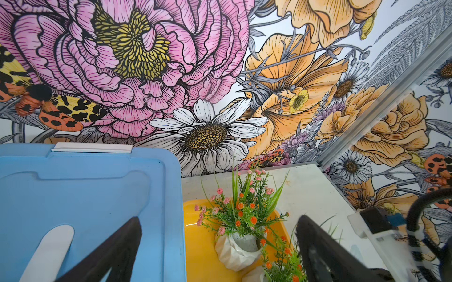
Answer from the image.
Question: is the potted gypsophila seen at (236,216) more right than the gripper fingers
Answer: yes

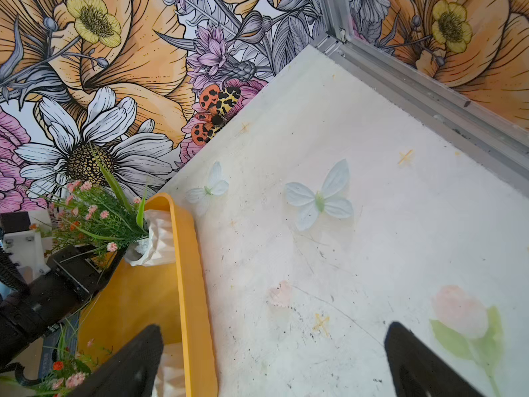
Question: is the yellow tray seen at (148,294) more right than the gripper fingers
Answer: no

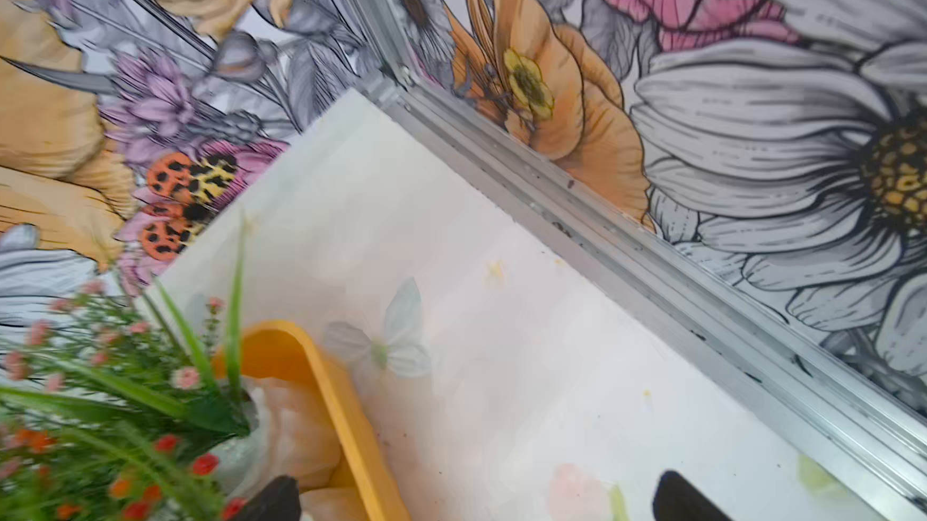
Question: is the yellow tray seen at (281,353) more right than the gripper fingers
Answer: no

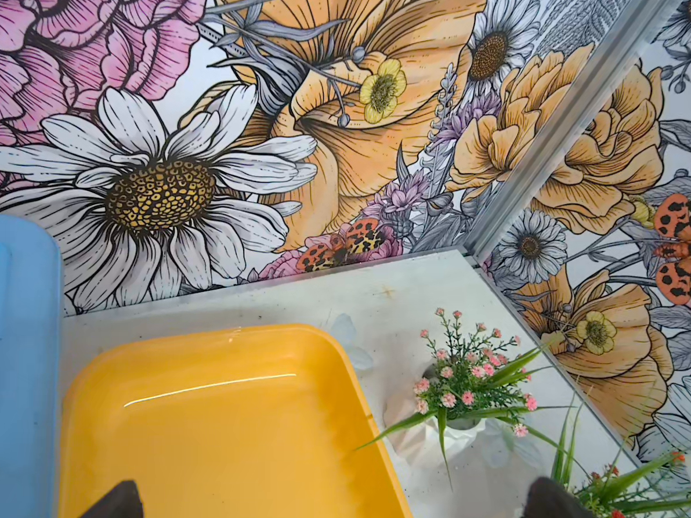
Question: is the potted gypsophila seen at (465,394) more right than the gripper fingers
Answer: yes

